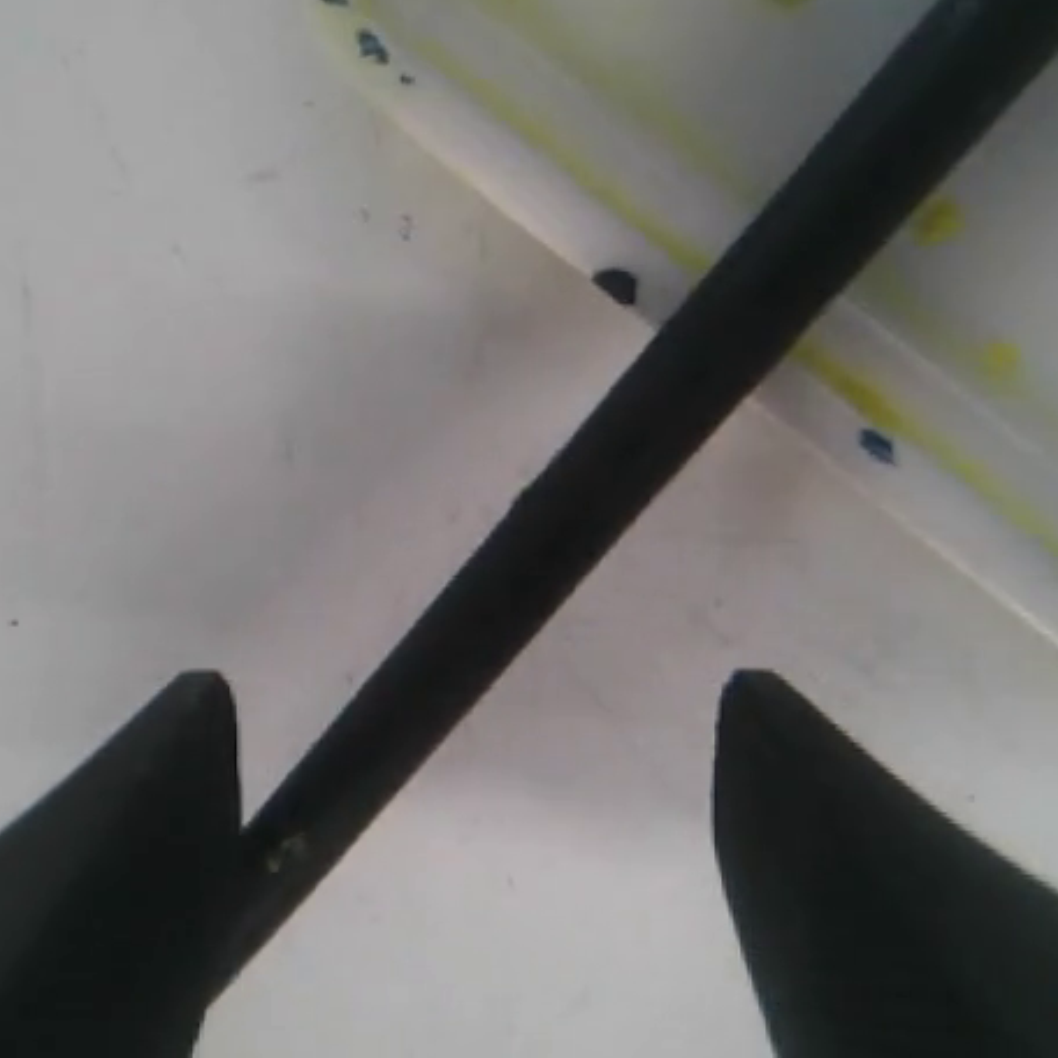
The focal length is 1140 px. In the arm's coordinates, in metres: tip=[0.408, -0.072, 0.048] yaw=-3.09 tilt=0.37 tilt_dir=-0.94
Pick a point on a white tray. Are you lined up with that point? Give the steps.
White tray: at (627, 96)
Where the gripper would land: (518, 686)
Gap right in the image ≈ 0.013 m
Gap up in the image ≈ 0.074 m
Image right, in the arm's axes = (cos(yaw), sin(yaw)) = (cos(-3.09), sin(-3.09)) = (-0.999, -0.052)
Image up, in the arm's axes = (-sin(yaw), cos(yaw)) = (0.052, -0.999)
Move = gap right × image right + gap up × image up = 0.013 × (-0.999, -0.052) + 0.074 × (0.052, -0.999) = (-0.009, -0.075) m
Target = tip + move = (0.408, -0.072) + (-0.009, -0.075) = (0.399, -0.147) m
Distance to move = √((-0.009)² + (-0.075)²) = 0.076 m
Lined up (within 0.02 m)? 0.076 ≥ 0.02, so no
